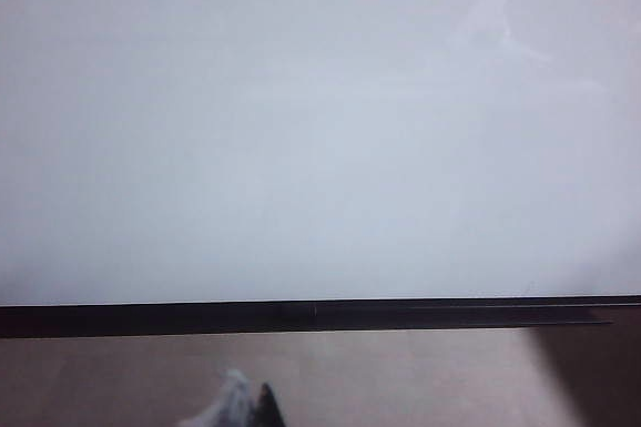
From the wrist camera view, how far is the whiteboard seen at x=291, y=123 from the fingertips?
From the fingertips, the distance to the whiteboard seen at x=291, y=123 comes to 31.2 cm.

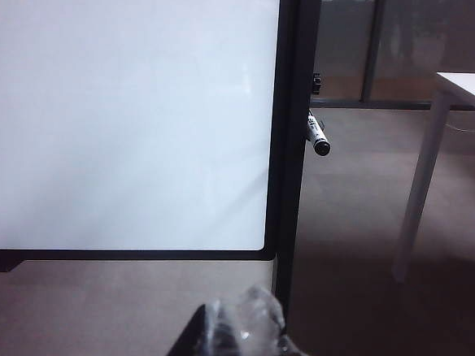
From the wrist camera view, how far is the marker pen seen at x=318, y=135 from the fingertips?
From the fingertips, the distance to the marker pen seen at x=318, y=135 comes to 29.6 cm.

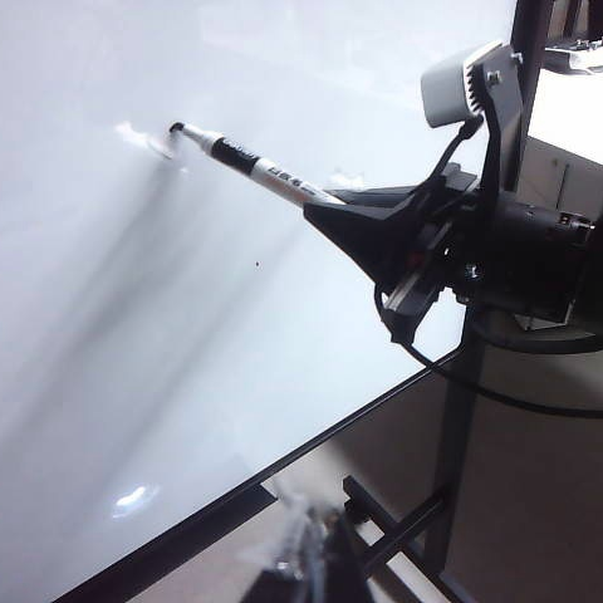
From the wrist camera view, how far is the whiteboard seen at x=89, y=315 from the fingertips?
From the fingertips, the distance to the whiteboard seen at x=89, y=315 comes to 32.9 cm.

